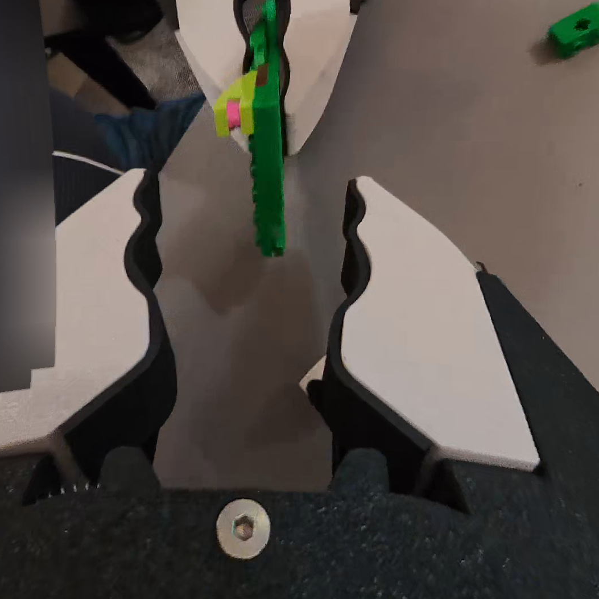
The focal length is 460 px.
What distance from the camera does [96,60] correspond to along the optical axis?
0.422m

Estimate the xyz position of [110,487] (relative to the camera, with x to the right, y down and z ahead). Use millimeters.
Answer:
(-24, 22, 59)

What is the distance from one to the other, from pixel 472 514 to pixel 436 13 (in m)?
0.199

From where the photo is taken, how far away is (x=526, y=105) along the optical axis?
0.168 metres

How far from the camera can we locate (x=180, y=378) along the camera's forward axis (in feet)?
0.670

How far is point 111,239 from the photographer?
9.2 cm

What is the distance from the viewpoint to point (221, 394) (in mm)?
195

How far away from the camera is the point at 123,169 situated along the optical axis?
36.6 cm

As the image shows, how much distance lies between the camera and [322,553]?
54 mm

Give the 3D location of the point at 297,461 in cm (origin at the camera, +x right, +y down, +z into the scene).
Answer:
(-0.3, 5.5, 18.0)

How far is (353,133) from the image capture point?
19.3cm

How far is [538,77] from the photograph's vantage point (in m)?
0.168

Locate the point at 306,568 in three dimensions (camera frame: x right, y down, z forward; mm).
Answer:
(0, 26, 53)
